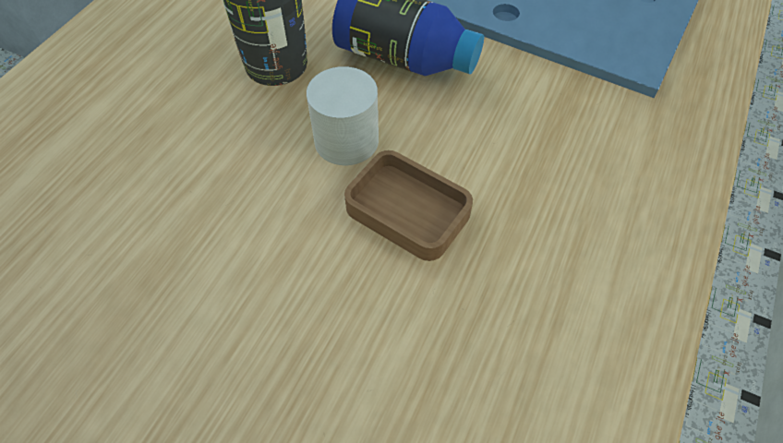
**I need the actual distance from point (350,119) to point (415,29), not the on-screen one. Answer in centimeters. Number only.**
9.7

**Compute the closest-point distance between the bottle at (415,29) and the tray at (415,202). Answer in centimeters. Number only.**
7.8

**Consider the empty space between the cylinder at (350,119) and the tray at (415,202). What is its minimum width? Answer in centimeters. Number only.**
1.1

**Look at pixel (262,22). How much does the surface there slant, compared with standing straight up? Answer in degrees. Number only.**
1

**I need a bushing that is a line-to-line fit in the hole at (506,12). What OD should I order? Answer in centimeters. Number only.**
2.3

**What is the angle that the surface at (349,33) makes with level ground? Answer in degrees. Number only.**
78

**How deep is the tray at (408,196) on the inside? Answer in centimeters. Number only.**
1.2

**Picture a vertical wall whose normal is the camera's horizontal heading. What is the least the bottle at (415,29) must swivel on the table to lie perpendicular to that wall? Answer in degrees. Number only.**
65

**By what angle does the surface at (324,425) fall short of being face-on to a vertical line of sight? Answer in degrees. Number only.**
0

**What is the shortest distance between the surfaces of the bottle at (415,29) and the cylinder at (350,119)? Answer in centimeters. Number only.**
4.6

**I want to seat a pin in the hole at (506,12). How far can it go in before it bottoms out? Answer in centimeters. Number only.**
0.8

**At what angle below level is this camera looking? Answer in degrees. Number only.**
57

